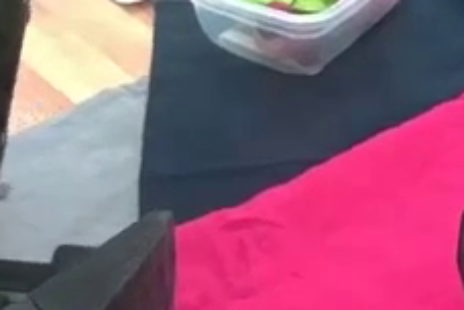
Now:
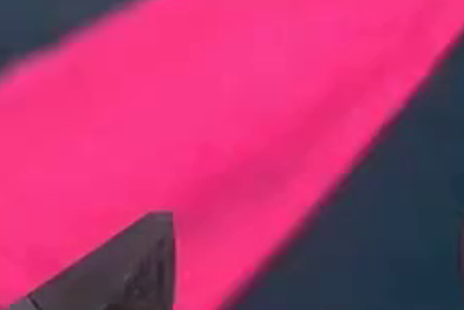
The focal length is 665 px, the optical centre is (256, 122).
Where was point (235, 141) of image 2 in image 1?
out of view
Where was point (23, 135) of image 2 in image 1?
[267, 255]
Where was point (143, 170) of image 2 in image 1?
[387, 296]
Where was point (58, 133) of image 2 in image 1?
[299, 255]
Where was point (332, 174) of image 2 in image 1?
out of view
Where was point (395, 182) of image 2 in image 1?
out of view
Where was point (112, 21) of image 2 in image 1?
[342, 155]
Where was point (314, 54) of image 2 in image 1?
out of view
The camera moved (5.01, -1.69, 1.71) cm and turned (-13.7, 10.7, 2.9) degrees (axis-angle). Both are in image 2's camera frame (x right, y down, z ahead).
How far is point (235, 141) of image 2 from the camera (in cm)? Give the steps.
In image 1: out of view, so can't triangulate
Estimated depth ≈ 28.4 cm
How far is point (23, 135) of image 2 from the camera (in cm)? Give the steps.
In image 1: (267, 255)
Lens distortion: small
Corrected for the turn = (267, 255) rotated by (13.7, -10.7, -2.9) degrees = (145, 97)
Parallax in x = 145 − 23 = 122 px
Pixels from centre = 145 − 256 = -111 px
Depth = (focal length × move right − pixels from centre × move ahead) ÷ parallax = (665 × 5.01 − (-111) × 1.71) ÷ 122 = (3331.65 − (-189.81)) ÷ 122 = 3521.46 ÷ 122 = 28.9 cm
